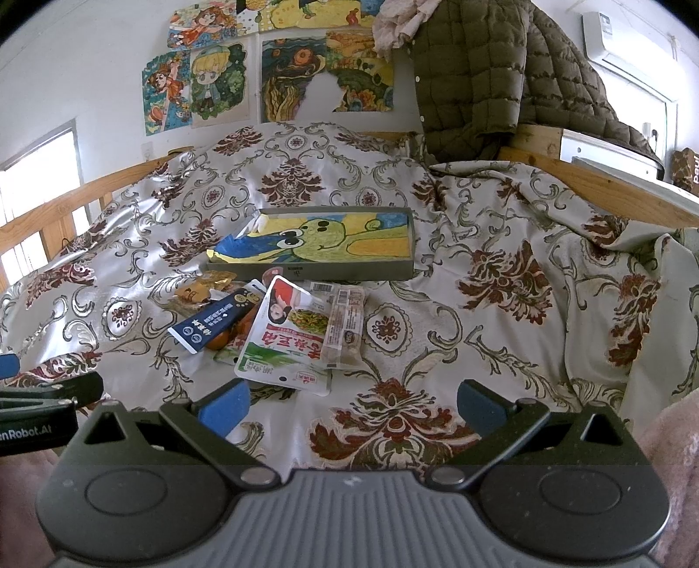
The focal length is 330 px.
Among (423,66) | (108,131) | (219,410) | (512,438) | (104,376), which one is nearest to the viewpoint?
(512,438)

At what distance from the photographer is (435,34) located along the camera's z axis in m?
0.698

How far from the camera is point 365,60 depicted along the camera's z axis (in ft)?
3.337

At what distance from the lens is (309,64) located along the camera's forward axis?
1020mm

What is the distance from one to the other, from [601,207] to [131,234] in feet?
2.900

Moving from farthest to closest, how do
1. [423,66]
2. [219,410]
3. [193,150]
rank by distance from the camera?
[193,150]
[423,66]
[219,410]

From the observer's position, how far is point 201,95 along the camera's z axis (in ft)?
3.422

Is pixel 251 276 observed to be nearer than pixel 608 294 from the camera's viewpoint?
No

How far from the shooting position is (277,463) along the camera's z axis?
23.3cm

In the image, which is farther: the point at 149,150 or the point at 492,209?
the point at 149,150

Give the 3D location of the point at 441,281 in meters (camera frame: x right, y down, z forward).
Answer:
(0.127, -0.033, 0.458)

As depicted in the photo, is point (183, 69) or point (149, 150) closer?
point (183, 69)

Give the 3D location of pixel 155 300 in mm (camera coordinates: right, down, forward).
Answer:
(-312, -5, 444)

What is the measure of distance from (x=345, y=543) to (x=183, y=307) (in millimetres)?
453

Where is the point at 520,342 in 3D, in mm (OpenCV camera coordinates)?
(187, 43, 328)

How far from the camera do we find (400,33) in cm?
76.7

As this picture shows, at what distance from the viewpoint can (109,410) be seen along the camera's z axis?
0.066m

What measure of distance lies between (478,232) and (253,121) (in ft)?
3.479

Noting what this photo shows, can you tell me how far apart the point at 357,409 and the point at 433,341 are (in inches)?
5.39

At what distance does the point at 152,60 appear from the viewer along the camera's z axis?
911mm

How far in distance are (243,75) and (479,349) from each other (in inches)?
52.36

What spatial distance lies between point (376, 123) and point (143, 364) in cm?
121.0

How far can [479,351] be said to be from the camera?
1.046 feet
